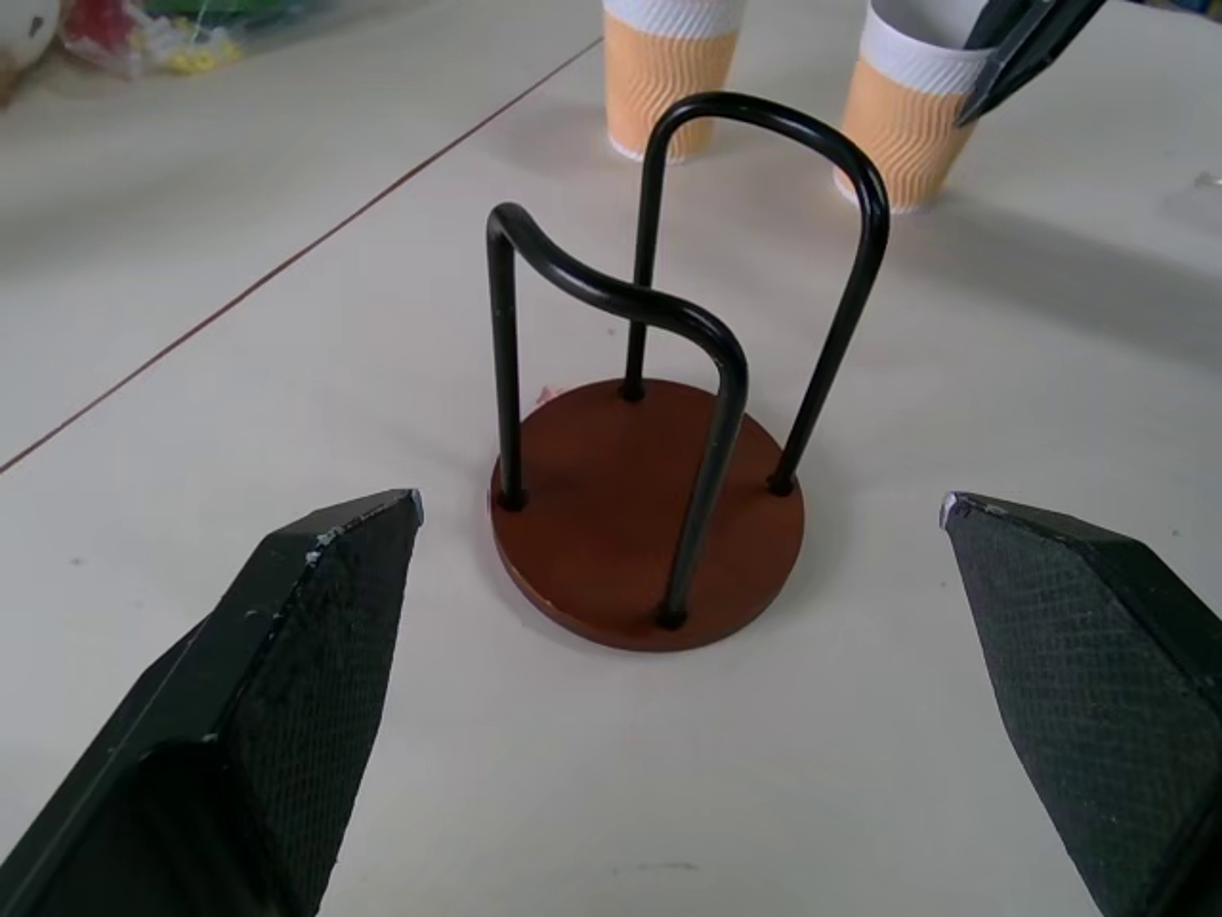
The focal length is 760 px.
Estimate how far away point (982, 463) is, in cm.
26.5
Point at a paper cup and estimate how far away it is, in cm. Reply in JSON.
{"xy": [913, 77], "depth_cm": 30.9}
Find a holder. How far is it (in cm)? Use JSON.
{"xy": [652, 535], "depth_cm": 22.7}
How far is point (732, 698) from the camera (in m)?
0.21
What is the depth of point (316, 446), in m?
0.25
